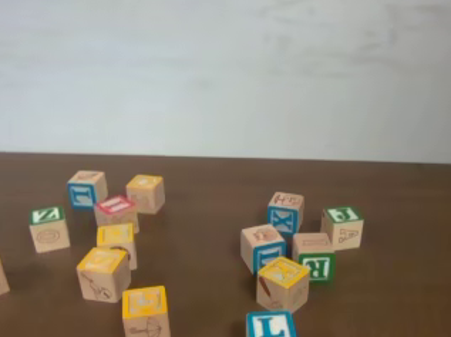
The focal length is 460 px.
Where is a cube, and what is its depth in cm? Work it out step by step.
Location: (103, 269)
Endpoints: (78, 275), (130, 275)
Size in pixels = 130 − 78 = 52 px
Physical size ≈ 4.0 cm
Depth = focal length × physical size ÷ size in pixels = 460 × 4.0 ÷ 52 = 35.4 cm
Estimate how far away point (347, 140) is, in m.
0.628
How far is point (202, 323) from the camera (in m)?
0.356
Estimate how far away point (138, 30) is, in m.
0.567
